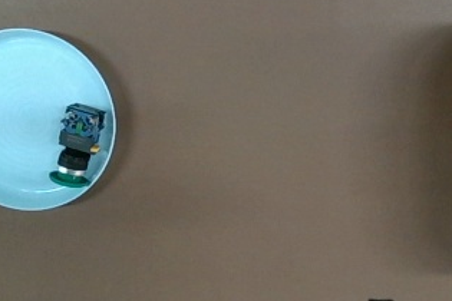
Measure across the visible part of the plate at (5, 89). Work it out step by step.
True size ≈ 18.5 cm
Edge pixels: (24, 29), (24, 209)
Size in the image = 209 - 29 = 180 px
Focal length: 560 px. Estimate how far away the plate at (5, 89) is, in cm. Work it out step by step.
Distance from the camera = focal length × true size / size in the image = 560 × 18.5 / 180 = 57.6 cm
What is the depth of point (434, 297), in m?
0.58
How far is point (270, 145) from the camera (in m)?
0.56
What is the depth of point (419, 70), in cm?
54.3
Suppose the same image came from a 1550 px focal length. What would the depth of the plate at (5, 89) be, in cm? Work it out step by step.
Distance from the camera = focal length × true size / size in the image = 1550 × 18.5 / 180 = 159.3 cm
